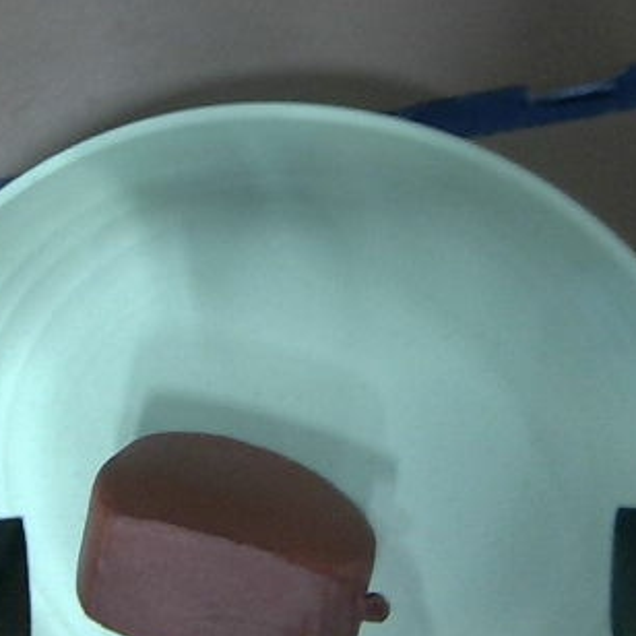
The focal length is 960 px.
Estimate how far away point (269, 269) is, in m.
0.223
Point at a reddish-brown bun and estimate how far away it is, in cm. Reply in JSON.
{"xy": [228, 554], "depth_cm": 18.9}
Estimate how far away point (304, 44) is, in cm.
21.7
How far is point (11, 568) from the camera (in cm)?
13.6
